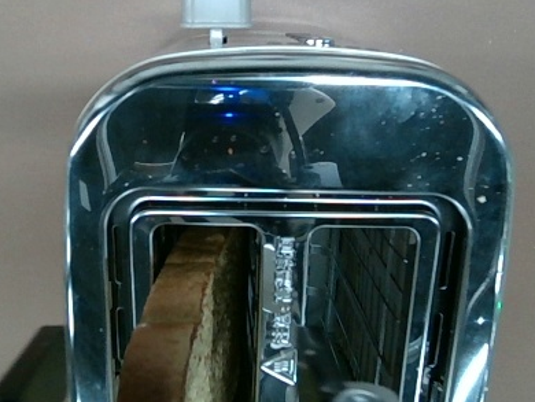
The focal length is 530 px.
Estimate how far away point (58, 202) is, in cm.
36.8
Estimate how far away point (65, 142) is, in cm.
35.8
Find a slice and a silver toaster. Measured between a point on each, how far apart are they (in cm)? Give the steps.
Slice: pixel (177, 380), depth ≈ 14.8 cm
Silver toaster: pixel (361, 163), depth ≈ 16.7 cm
Difference across the image ≈ 8.2 cm
Depth difference = 16.7 − 14.8 = 1.9 cm
Distance = √(difference across the image² + depth difference²) = √(8.2² + 1.9²) = 8.4 cm
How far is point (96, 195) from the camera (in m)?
0.172
